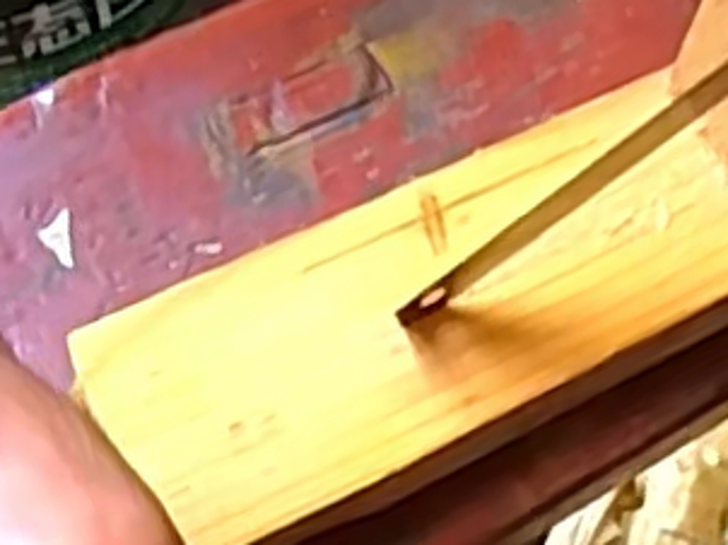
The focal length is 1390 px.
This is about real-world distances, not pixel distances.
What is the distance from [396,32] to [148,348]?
92mm

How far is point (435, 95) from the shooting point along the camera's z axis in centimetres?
27.7

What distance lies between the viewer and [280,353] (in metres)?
0.230

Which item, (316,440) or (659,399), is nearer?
(316,440)

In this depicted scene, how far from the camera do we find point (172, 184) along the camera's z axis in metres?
0.263

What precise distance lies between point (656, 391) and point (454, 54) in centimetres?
8.0

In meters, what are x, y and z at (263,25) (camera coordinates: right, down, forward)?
(-0.020, -0.050, 0.282)

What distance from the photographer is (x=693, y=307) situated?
0.239 m

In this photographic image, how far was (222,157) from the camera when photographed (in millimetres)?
267

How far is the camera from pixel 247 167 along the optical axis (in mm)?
266

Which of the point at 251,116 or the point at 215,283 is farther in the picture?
the point at 251,116

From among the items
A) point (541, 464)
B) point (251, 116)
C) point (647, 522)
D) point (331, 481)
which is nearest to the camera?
point (331, 481)

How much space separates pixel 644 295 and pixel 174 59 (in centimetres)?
10.6

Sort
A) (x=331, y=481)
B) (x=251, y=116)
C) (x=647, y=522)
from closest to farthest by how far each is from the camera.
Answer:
(x=331, y=481) → (x=251, y=116) → (x=647, y=522)

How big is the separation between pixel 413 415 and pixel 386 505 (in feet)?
0.063

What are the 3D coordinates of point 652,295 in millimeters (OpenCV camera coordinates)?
(49, 4, 238)

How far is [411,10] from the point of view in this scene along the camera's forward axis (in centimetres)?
28.4

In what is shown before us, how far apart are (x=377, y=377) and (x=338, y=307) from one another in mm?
14

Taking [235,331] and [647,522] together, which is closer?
[235,331]

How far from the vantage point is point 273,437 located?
224 millimetres

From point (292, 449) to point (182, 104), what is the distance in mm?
84

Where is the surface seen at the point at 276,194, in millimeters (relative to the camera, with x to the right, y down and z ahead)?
(-17, -15, 264)

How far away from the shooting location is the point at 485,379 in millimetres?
230
